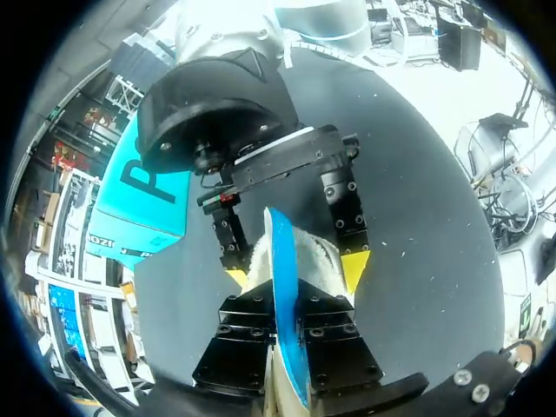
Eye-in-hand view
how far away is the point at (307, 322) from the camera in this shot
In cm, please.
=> around 7.1 centimeters
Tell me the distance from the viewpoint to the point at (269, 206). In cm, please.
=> around 19.7 centimeters
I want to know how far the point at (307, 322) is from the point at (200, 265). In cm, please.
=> around 19.6 centimeters
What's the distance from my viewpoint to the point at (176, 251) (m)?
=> around 0.255 meters
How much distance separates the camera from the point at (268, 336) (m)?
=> around 0.066 meters
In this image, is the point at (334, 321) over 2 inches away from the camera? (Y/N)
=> Y
